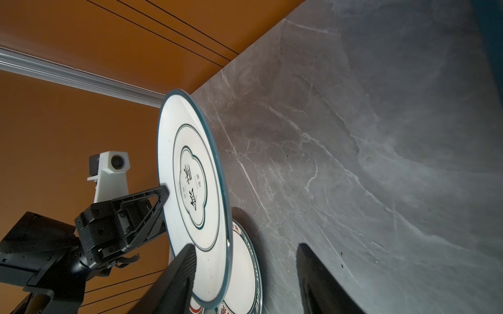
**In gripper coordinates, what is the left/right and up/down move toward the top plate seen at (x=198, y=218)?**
4.7 cm left; 4.0 cm down

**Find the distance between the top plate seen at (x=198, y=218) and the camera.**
17.0 cm

